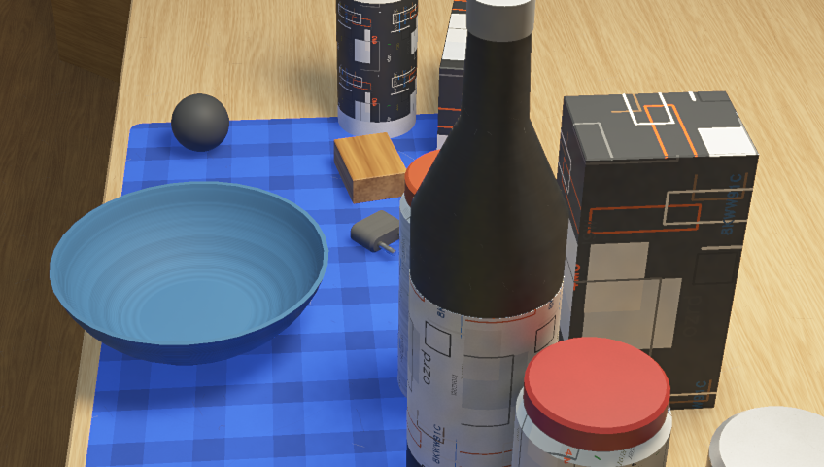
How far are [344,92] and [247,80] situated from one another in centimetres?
11.7

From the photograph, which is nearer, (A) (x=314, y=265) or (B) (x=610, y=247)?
(B) (x=610, y=247)

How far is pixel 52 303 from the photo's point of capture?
2030mm

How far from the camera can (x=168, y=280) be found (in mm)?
950

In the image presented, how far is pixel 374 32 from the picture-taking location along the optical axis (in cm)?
105.4

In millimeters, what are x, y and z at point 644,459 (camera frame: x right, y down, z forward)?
(107, 104, 672)

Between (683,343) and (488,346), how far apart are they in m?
0.178

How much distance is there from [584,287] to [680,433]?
0.114 meters

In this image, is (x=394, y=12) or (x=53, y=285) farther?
(x=394, y=12)

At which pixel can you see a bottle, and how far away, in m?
(483,255), 0.669 m

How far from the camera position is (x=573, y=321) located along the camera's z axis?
32.12 inches

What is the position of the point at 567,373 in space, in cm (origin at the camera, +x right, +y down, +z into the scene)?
(7.3, 6.6, 68.9)

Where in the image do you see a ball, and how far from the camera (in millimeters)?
[200, 123], 1059 millimeters

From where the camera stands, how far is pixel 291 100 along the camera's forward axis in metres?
1.152

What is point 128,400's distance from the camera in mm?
862

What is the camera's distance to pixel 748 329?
0.926m

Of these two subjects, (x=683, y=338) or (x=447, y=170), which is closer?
(x=447, y=170)

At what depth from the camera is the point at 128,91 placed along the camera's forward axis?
1159 millimetres

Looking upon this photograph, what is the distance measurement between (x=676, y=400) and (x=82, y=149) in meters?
1.667
